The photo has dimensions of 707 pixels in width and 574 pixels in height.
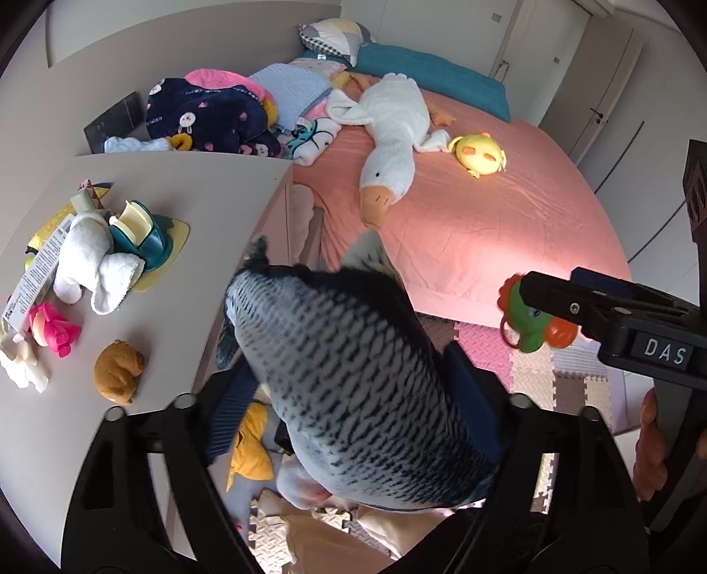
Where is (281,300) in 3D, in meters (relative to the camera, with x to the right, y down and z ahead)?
(-0.028, 0.008, 0.103)

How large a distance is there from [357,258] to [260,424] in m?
0.839

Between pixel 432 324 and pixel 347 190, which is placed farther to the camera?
pixel 432 324

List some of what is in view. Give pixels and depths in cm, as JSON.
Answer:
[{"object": "grey plush fish", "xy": [354, 375], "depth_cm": 9.1}]

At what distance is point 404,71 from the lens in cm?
129.7

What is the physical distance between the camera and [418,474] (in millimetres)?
83

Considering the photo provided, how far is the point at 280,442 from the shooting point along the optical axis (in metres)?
0.570

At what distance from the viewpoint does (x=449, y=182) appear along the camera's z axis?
2.644ft

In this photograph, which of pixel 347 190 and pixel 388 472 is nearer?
pixel 388 472

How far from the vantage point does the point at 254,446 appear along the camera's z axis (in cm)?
68.1

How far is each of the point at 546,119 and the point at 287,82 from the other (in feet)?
10.016

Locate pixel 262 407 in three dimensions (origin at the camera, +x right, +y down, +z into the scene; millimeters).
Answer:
(-299, 411, 782)

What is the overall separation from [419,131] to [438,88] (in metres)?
0.940

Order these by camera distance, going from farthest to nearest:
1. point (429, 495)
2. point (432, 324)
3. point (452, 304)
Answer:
1. point (432, 324)
2. point (452, 304)
3. point (429, 495)

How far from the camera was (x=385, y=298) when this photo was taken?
10.8 cm

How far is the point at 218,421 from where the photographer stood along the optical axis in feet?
0.232

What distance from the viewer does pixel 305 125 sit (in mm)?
673

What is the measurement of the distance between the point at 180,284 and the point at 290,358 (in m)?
0.157
